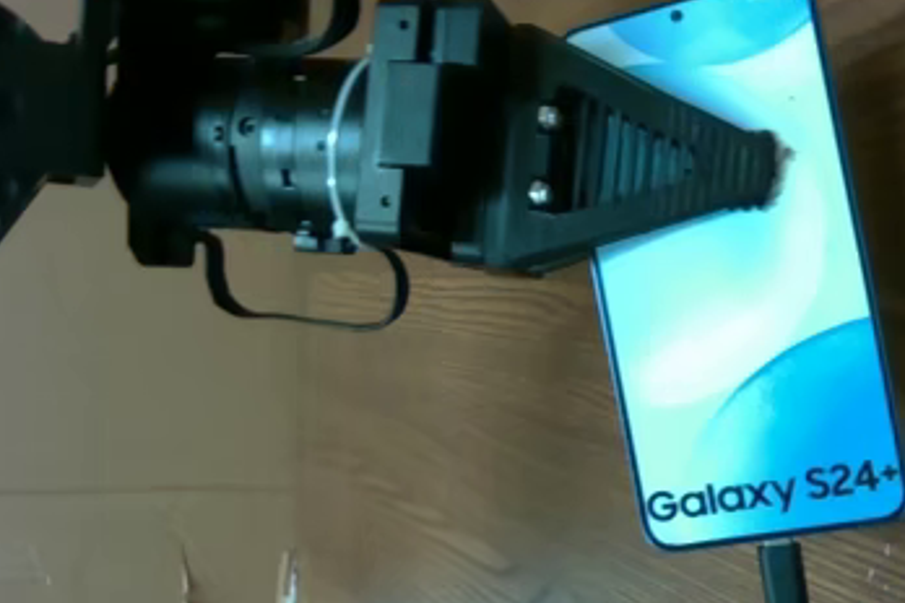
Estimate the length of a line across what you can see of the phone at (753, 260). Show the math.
Real size ~ 7.3 cm
Edges: (599, 291), (862, 240)
Apparent size = sqrt((862 - 599)**2 + (291 - 240)**2) = 268 px
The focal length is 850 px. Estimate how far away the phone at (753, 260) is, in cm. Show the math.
Depth = focal length * real size / apparent size = 850 * 7.3 / 268 = 23.2 cm
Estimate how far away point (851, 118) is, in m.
0.291
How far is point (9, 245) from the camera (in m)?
0.746
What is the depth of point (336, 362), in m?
0.782
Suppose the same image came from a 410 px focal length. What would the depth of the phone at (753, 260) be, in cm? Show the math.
Depth = focal length * real size / apparent size = 410 * 7.3 / 268 = 11.2 cm
